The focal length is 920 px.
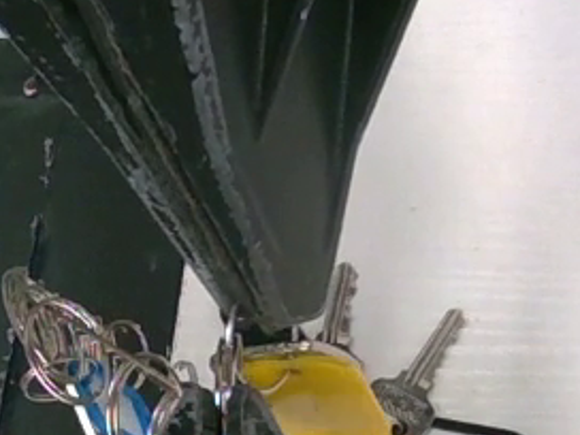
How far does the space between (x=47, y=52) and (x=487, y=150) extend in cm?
24.7

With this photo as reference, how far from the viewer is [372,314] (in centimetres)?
32.5

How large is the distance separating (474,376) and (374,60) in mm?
187

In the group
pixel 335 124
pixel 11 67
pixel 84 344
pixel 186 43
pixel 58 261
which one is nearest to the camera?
pixel 186 43

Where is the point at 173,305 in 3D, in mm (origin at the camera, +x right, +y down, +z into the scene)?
(-43, 33, 338)

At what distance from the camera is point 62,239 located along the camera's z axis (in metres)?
0.356

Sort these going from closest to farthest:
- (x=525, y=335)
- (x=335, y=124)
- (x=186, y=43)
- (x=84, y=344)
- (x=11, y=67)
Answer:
(x=186, y=43) → (x=335, y=124) → (x=84, y=344) → (x=525, y=335) → (x=11, y=67)

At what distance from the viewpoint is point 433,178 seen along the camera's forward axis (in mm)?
346

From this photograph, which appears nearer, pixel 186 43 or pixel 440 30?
pixel 186 43

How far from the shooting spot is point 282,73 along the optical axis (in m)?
0.132

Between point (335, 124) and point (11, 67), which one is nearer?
point (335, 124)

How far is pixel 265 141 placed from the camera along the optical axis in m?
0.135

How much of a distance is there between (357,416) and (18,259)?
0.723 ft

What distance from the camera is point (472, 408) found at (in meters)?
0.305

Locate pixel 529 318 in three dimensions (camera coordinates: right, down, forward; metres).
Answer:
(0.081, 0.035, 0.317)

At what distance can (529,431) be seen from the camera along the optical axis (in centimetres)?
29.9

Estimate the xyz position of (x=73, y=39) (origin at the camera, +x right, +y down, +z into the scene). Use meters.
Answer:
(-0.028, -0.023, 0.120)

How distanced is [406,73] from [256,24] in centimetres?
24.6

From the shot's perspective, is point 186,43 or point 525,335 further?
point 525,335

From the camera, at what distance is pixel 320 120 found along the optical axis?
0.479 feet

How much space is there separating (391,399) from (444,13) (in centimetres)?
16.1

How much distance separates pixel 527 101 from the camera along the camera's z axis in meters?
0.356

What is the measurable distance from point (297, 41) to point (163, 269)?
8.61 inches
